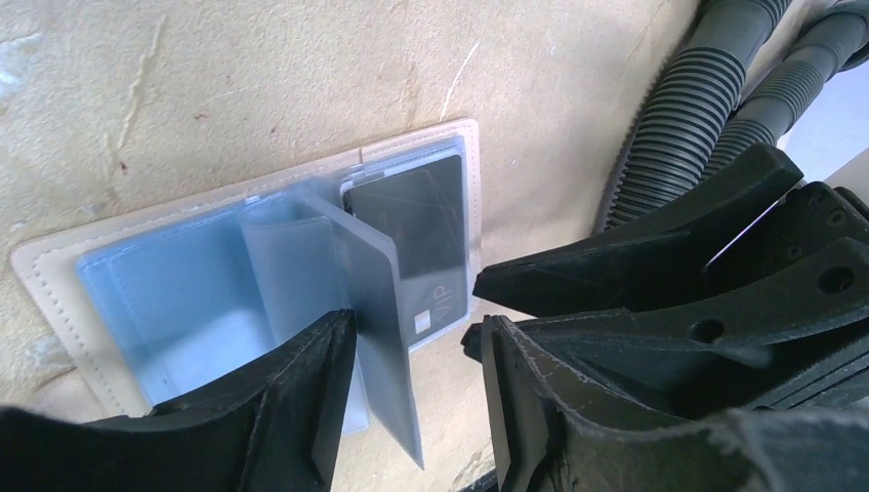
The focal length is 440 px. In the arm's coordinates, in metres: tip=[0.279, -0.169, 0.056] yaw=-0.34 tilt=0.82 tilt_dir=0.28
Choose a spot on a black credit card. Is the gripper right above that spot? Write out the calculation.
Black credit card: pixel (408, 204)
Where the gripper would land: (344, 271)
Offset right in the picture ~ 0.024 m
Offset up in the picture ~ 0.027 m
Picture right, in the arm's axes = (cos(yaw), sin(yaw)) = (cos(-0.34), sin(-0.34)) = (0.943, -0.333)
Picture up, in the arm's axes = (-sin(yaw), cos(yaw)) = (0.333, 0.943)
Move = offset right * picture right + offset up * picture up = 0.024 * (0.943, -0.333) + 0.027 * (0.333, 0.943) = (0.032, 0.017) m
Target = tip + move = (0.279, -0.169) + (0.032, 0.017) = (0.311, -0.152) m
Length of the move = sqrt(0.032**2 + 0.017**2) = 0.036 m
Lined up (within 0.02 m)? 0.036 >= 0.02, so no
